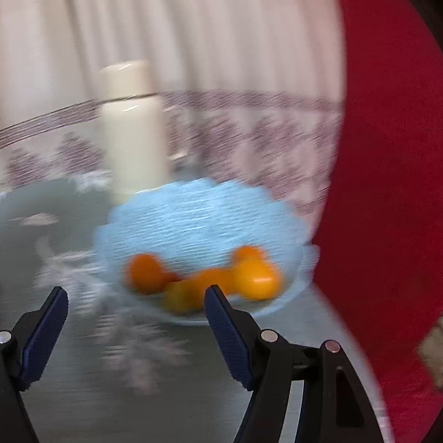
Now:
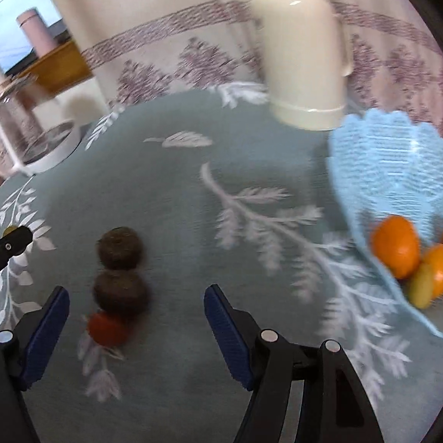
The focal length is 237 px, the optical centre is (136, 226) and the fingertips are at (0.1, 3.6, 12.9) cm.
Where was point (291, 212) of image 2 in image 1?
[93, 264]
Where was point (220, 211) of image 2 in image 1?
[39, 268]
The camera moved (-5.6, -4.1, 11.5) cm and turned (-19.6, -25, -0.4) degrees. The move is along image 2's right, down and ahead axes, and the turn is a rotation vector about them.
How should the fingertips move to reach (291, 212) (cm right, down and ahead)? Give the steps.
In image 1: (93, 264)
Lens distortion: too large to triangulate
Estimated depth: about 16.7 cm
Right of the camera: about 13.0 cm
Down from the camera: about -1.2 cm
Offset = (right, down, depth) - fingertips = (13.0, -1.2, 16.7) - (0.1, 3.6, 12.9) = (12.9, -4.8, 3.8) cm
Between the fingers? no
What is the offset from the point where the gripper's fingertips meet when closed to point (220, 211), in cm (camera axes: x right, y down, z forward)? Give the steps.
In image 1: (39, 268)
Lens distortion: too large to triangulate
Estimated depth: about 19.9 cm
Right of the camera: about 7.5 cm
Down from the camera: about -1.3 cm
Offset = (right, down, depth) - fingertips = (7.5, -1.3, 19.9) - (0.1, 3.6, 12.9) = (7.4, -4.9, 7.0) cm
Between the fingers? no
